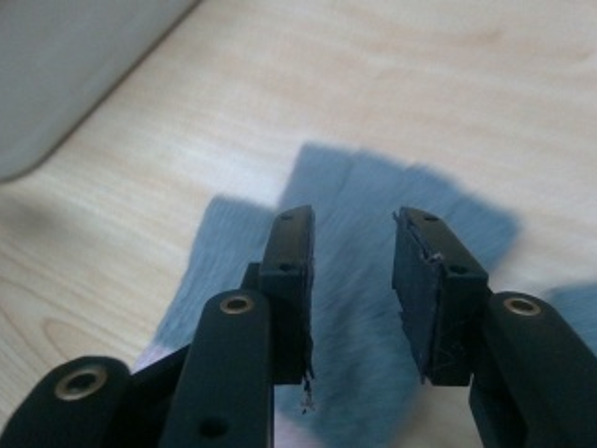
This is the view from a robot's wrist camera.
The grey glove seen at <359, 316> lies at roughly 13.2 centimetres from the camera.
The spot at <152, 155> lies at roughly 20.8 centimetres from the camera.
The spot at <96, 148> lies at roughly 21.8 centimetres from the camera.
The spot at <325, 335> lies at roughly 13.4 centimetres from the camera.
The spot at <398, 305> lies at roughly 13.2 centimetres from the camera.
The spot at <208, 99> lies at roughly 22.0 centimetres from the camera.
